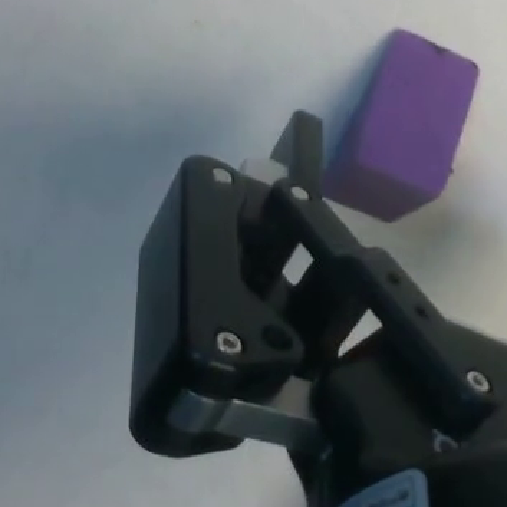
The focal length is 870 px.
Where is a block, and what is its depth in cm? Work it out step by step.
Pixel: (391, 164)
Edge pixels: (368, 213), (447, 50)
Span in the image = sqrt((447 - 368)**2 + (213 - 50)**2) = 181 px
Real span ~ 5.7 cm
Distance = focal length * real span / span in the image = 870 * 5.7 / 181 = 27.4 cm
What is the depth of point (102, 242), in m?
0.30
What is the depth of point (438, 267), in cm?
31.0
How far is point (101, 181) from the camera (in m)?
0.29
